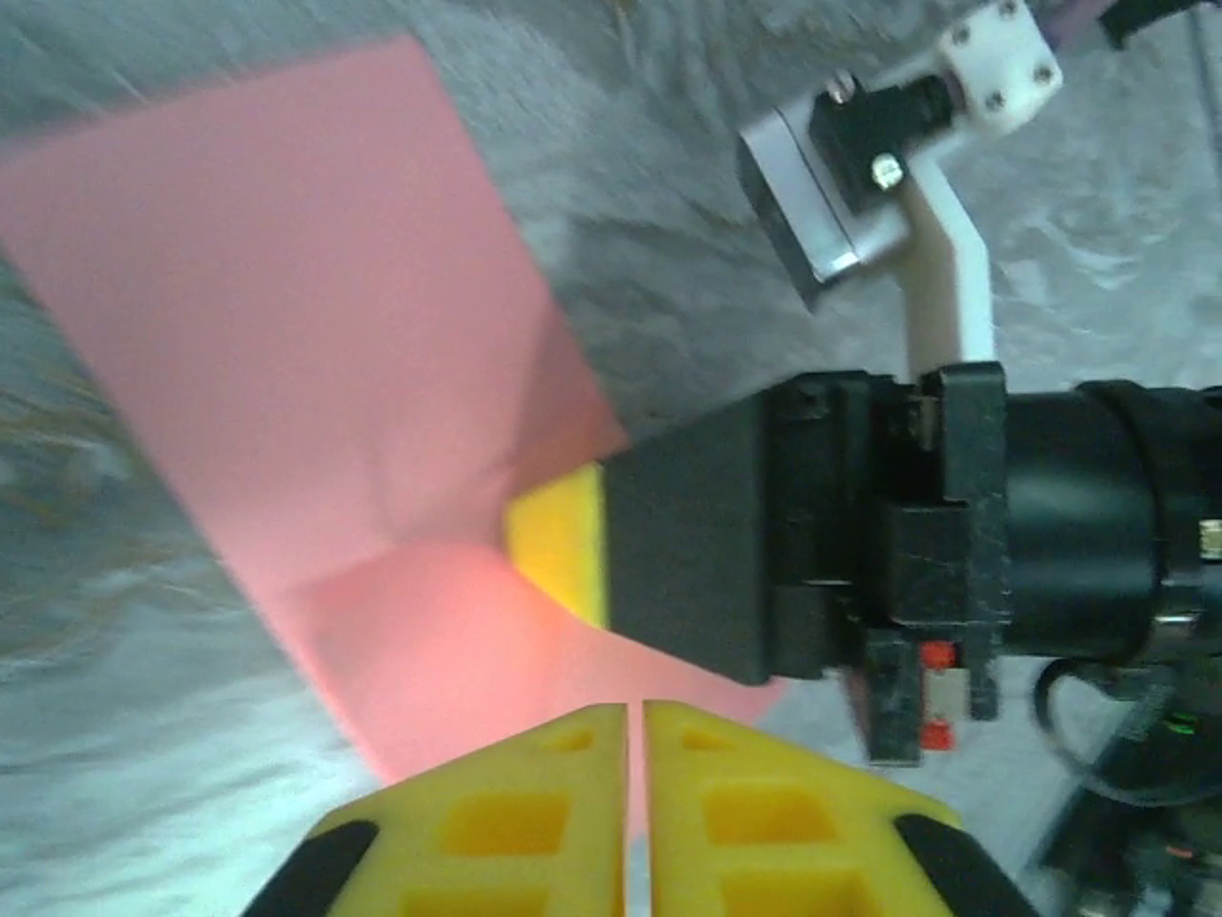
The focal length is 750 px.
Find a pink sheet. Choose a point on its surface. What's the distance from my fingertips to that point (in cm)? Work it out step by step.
Where the fingertips would meet: at (630, 741), depth ~ 9.3 cm
Pink sheet: at (281, 258), depth ~ 16.0 cm
Ahead = object depth - fingertip depth = 16.0 - 9.3 = 6.7 cm
Right of the fingertips ~ -7.4 cm
Down from the fingertips ~ -7.8 cm
Distance = sqrt(ahead**2 + right**2 + down**2) = sqrt(6.7**2 + (-7.4)**2 + (-7.8)**2) = 12.7 cm
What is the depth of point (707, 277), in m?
0.22
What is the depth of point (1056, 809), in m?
0.32
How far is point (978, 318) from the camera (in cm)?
14.2
